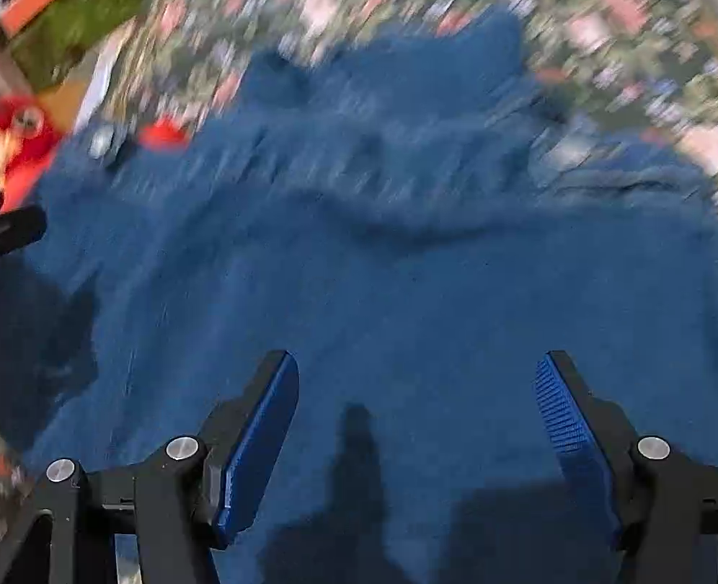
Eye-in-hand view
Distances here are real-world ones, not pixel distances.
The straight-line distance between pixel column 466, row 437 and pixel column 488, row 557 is 42 millimeters.
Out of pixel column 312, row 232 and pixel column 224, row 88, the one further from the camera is pixel column 224, row 88.
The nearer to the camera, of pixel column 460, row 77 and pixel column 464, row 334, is pixel column 464, row 334.
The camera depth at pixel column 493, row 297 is 162 millimeters.
